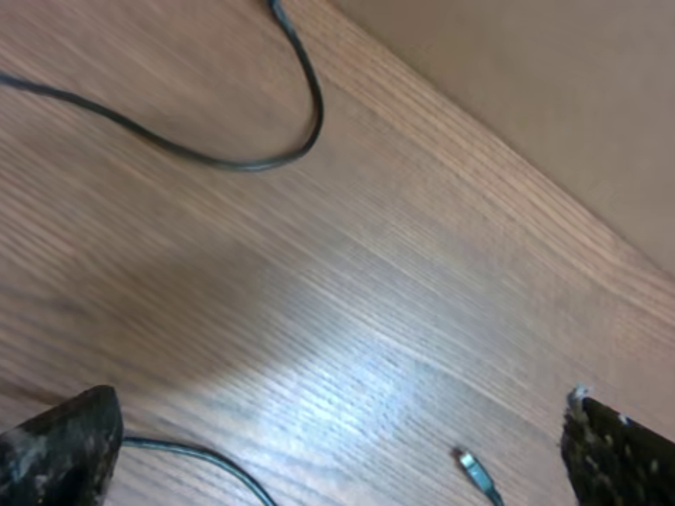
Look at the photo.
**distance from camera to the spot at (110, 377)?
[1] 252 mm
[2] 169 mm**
1

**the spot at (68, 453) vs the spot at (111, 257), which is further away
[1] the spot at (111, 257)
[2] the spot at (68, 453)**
1

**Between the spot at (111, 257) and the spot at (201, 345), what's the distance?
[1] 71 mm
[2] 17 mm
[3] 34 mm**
1

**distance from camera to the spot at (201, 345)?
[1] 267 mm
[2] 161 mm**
1

